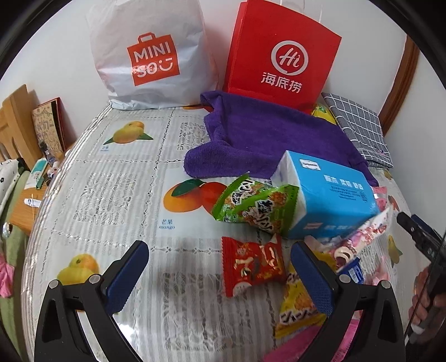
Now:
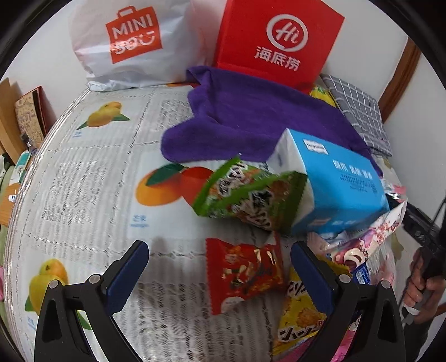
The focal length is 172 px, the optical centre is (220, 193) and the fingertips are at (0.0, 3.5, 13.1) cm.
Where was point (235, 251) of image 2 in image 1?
[245, 246]
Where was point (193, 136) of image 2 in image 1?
[209, 157]
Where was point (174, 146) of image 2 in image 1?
[194, 165]
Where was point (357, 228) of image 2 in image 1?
[348, 232]
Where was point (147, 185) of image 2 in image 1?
[172, 196]
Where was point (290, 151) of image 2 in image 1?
[288, 169]
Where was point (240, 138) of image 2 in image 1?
[248, 158]
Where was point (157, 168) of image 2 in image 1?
[181, 182]
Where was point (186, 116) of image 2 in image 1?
[203, 138]
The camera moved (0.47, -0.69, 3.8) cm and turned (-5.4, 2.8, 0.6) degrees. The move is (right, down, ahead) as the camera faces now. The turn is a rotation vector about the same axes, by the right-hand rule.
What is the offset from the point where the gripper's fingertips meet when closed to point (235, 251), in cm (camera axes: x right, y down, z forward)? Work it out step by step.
In image 1: (245, 246)
Lens distortion: small
Corrected for the turn = (245, 246) rotated by (5.4, -2.8, -0.6) degrees = (236, 228)
Shift in y = 228 − 251 = -23 px
Pixels from centre = 228 − 193 = 35 px
Depth = (focal length × move down − pixels from centre × move ahead) ÷ shift = (172 × (-0.69) − 35 × 3.8) ÷ (-23) = (-118.68 − 133) ÷ (-23) = -251.68 ÷ (-23) = 10.9 cm
Right of the camera ≈ 1.1 cm
Down from the camera ≈ 3.9 cm
Offset = (right, down, depth) − fingertips = (1.1, 3.9, 10.9) − (0.0, 3.5, 13.1) = (1.1, 0.4, -2.2) cm
Would the fingertips close on that exact spot? yes
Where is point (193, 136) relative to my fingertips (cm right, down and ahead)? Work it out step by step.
In image 1: (209, 157)
Lens distortion: small
Corrected for the turn = (209, 157) rotated by (5.4, -2.8, -0.6) degrees = (200, 140)
Shift in x = 200 − 193 = 7 px, too small to triangulate
Depth ≈ 15.4 cm
Right of the camera ≈ -2.5 cm
Down from the camera ≈ -5.3 cm
Offset = (right, down, depth) − fingertips = (-2.5, -5.3, 15.4) − (0.0, 3.5, 13.1) = (-2.5, -8.8, 2.3) cm
Would the fingertips close on that exact spot? no
